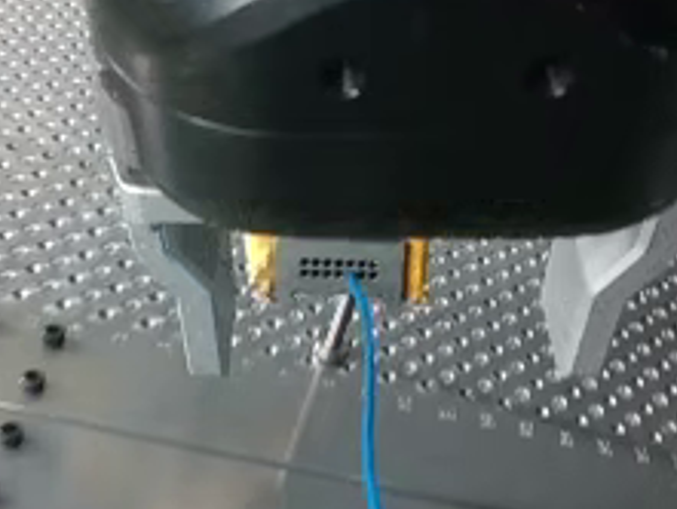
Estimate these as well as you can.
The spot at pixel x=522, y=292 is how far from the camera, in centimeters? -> 54.5cm.
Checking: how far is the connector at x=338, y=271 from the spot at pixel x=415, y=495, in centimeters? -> They're about 12.8cm apart.
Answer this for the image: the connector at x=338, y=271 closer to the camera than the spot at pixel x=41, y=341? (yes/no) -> yes
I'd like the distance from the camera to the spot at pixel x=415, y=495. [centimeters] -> 39.7cm.
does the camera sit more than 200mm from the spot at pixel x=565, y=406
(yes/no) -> yes
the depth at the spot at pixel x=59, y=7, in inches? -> Depth: 26.8in.
